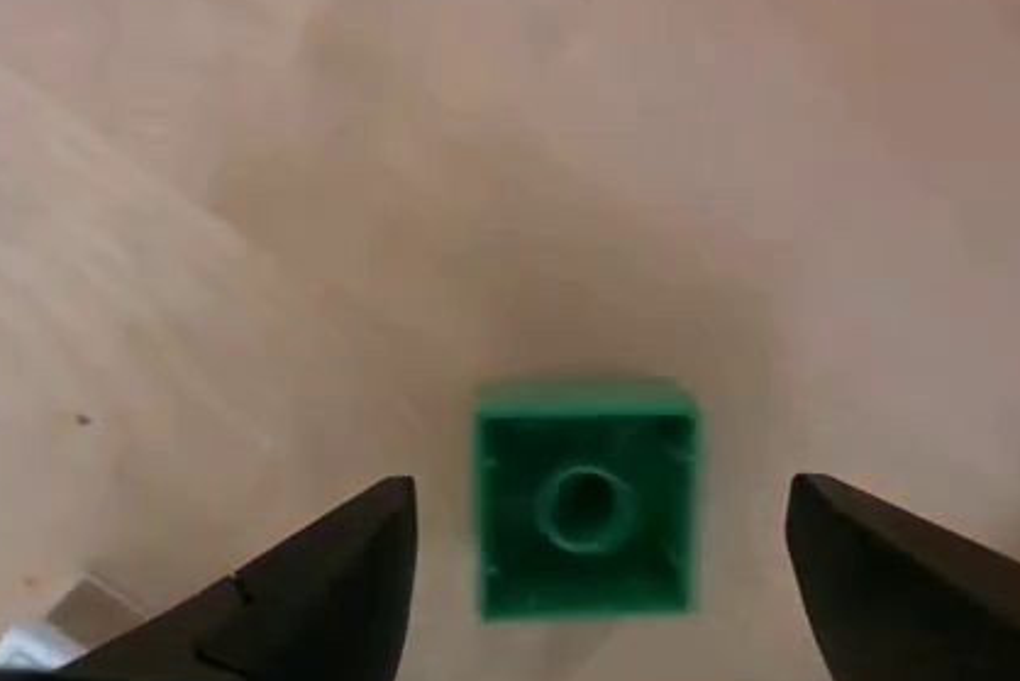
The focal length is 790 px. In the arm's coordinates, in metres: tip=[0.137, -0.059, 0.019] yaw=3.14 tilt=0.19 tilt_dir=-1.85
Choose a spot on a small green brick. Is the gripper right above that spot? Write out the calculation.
Small green brick: pixel (586, 506)
Where the gripper would land: (588, 475)
Gap right in the picture: about 0.000 m
Gap up in the picture: about -0.005 m
Picture right, in the arm's axes = (cos(yaw), sin(yaw)) = (cos(3.14), sin(3.14)) = (-1.000, 0.002)
Picture up, in the arm's axes = (-sin(yaw), cos(yaw)) = (-0.002, -1.000)
Move = gap right * picture right + gap up * picture up = 0.000 * (-1.000, 0.002) + (-0.005) * (-0.002, -1.000) = (0.000, 0.005) m
Target = tip + move = (0.137, -0.059) + (0.000, 0.005) = (0.137, -0.054) m
Distance to move = sqrt(0.000^2 + 0.005^2) = 0.005 m
Lined up (within 0.02 m)? 0.005 < 0.02, so yes
